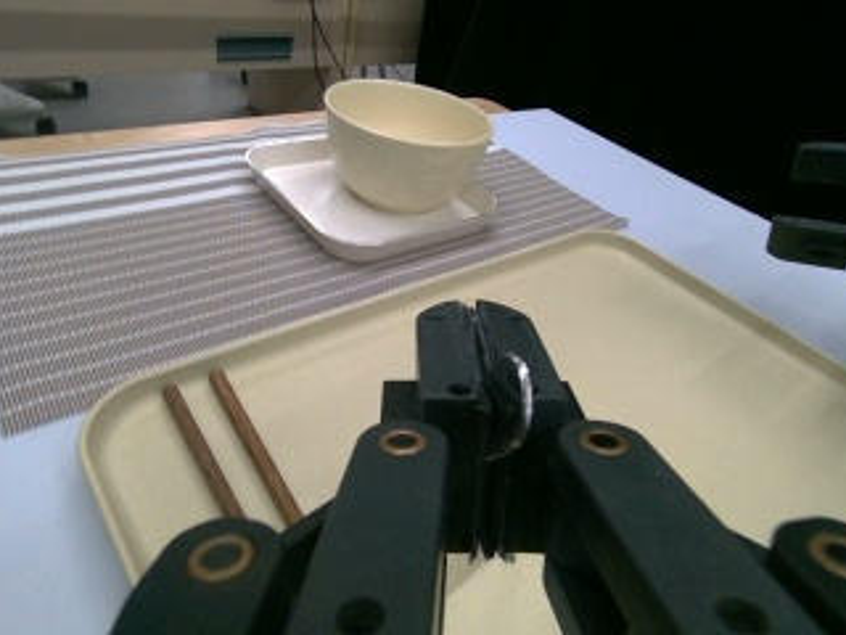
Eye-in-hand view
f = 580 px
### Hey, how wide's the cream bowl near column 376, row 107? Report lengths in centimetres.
10 centimetres

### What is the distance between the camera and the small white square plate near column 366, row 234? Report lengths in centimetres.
39 centimetres

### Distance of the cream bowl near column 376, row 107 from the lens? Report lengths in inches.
17 inches

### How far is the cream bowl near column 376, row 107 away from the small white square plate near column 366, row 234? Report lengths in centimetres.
12 centimetres

